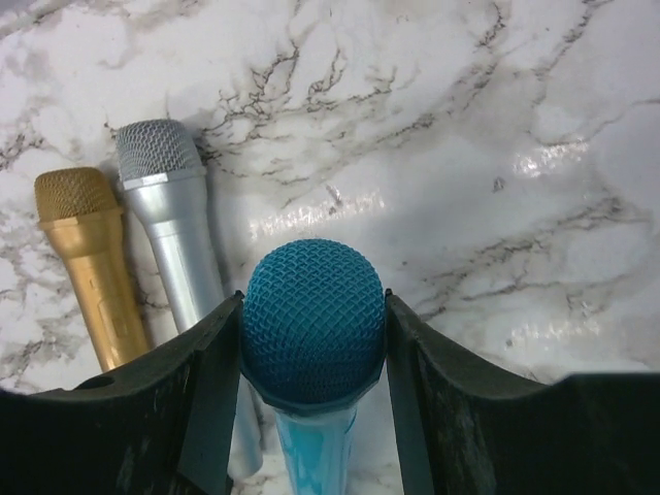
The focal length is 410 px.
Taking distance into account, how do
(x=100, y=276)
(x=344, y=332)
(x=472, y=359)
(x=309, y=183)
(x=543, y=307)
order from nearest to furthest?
(x=472, y=359) → (x=344, y=332) → (x=543, y=307) → (x=309, y=183) → (x=100, y=276)

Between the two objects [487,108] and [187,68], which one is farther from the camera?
[187,68]

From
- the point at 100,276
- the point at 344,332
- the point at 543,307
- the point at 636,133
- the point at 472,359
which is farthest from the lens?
the point at 100,276

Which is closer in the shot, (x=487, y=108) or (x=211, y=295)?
(x=487, y=108)

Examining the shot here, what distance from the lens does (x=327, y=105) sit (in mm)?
221

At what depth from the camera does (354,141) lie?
221 mm

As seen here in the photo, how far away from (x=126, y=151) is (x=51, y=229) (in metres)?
0.079

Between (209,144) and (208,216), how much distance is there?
0.147 feet

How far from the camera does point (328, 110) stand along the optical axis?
222mm

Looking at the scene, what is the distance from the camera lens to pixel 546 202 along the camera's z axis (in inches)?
7.72

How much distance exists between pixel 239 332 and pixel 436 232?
0.415 feet

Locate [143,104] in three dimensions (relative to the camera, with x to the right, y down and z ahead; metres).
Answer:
(-0.122, -0.094, 0.260)

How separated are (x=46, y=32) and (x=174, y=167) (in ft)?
0.523

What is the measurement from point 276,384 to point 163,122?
0.167 metres

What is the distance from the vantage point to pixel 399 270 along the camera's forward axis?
8.99 inches

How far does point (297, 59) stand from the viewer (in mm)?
221

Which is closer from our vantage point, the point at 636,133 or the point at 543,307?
the point at 636,133

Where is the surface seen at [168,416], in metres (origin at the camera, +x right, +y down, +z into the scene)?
(-0.031, 0.031, 0.076)

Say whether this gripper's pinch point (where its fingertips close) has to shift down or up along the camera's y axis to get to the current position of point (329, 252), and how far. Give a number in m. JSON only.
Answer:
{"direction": "up", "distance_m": 0.019}

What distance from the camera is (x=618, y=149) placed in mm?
182

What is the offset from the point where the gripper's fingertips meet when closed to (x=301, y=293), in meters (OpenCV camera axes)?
(-0.003, -0.007, -0.029)

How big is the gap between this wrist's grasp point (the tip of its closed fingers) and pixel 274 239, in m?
0.109

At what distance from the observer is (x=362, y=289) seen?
0.124 metres

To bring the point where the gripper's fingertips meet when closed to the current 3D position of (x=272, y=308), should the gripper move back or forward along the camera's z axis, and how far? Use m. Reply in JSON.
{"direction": "back", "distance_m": 0.028}

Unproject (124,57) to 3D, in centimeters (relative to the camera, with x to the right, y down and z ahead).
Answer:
(-13.4, -12.4, 25.7)

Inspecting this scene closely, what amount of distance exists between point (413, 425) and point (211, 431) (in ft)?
0.164

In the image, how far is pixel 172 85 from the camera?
250 mm
